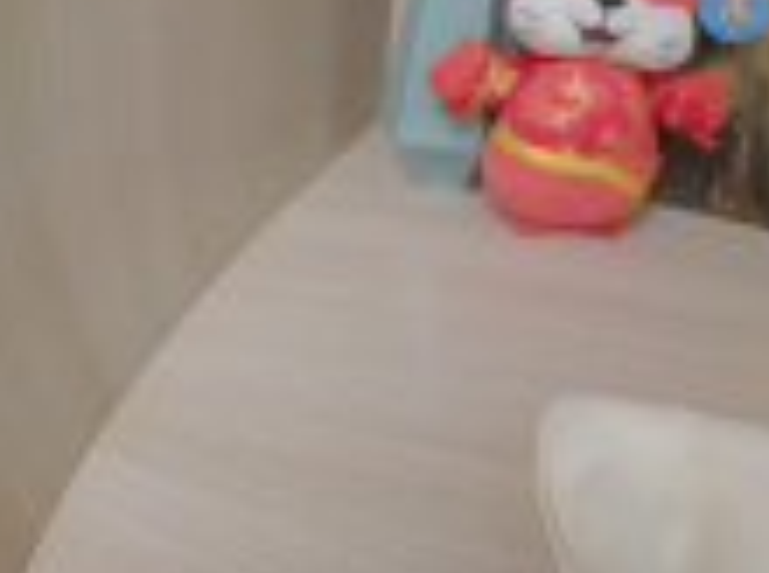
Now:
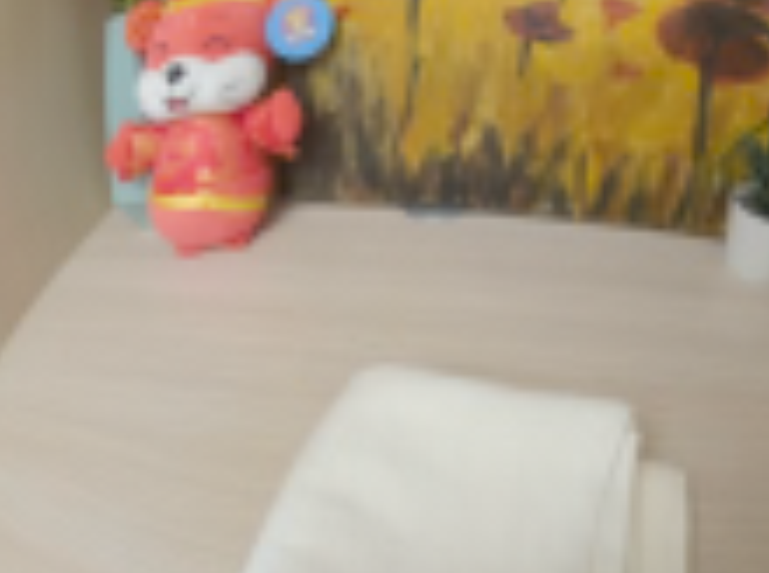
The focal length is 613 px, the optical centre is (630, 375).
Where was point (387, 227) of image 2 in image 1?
out of view
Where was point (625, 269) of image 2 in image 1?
out of view
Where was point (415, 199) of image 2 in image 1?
out of view
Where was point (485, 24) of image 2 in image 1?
out of view
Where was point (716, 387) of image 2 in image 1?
out of view
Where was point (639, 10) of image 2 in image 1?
out of view
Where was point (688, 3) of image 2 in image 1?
out of view
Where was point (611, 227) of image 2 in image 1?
out of view
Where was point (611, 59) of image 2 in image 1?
out of view
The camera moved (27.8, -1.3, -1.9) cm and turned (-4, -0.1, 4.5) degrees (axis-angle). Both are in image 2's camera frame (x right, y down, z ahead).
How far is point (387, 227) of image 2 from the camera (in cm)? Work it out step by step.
Match in image 1: out of view, so can't triangulate
Depth ≈ 42.7 cm
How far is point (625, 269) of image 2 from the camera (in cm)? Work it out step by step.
Match in image 1: out of view, so can't triangulate
Depth ≈ 42.6 cm
